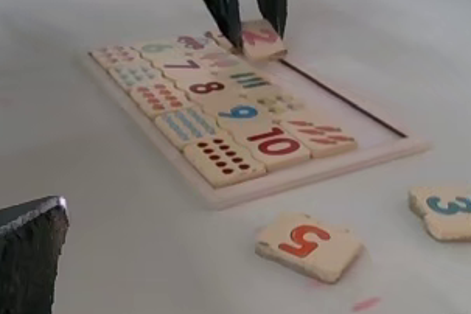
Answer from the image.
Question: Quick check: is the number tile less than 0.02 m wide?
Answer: No.

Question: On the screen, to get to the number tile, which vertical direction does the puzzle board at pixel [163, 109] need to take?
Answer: Down.

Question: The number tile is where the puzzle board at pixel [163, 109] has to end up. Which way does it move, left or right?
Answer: Right.

